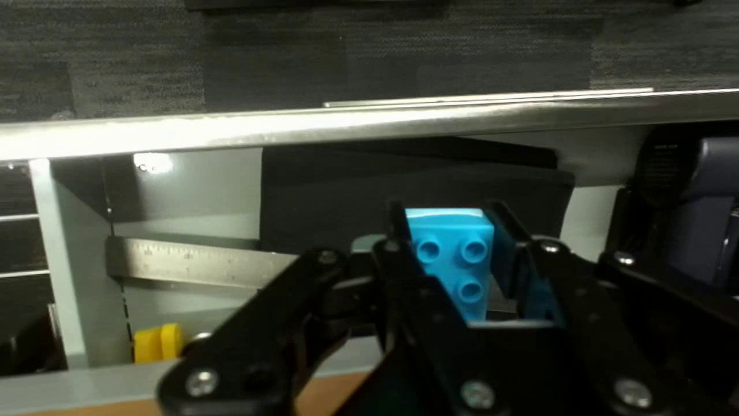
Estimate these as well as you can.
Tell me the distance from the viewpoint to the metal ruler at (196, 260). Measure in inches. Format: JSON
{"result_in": 11.8}
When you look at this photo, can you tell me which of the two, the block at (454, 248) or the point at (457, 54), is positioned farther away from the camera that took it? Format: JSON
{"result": "point at (457, 54)"}
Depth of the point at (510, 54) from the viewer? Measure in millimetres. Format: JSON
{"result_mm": 1126}
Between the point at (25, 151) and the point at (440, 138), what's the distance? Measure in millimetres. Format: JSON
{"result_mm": 237}
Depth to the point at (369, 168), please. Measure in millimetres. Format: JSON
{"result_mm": 288}
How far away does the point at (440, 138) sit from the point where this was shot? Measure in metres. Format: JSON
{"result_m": 0.283}
